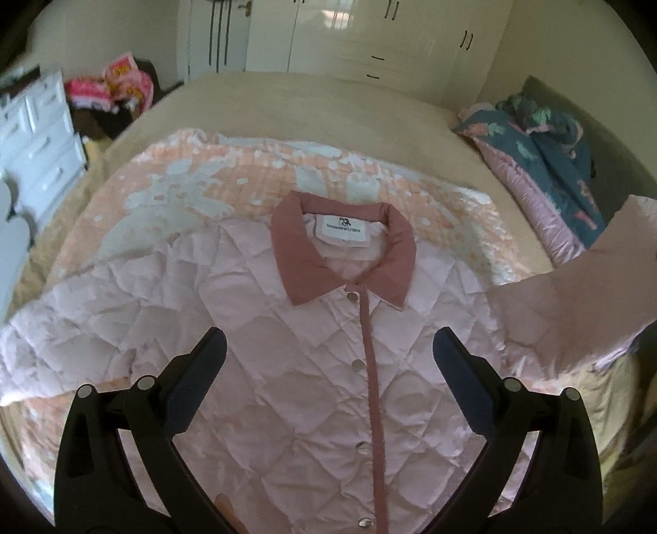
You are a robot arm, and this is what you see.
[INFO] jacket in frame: yes
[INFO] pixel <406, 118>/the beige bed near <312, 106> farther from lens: pixel <406, 118>
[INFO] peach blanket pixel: <230, 180>
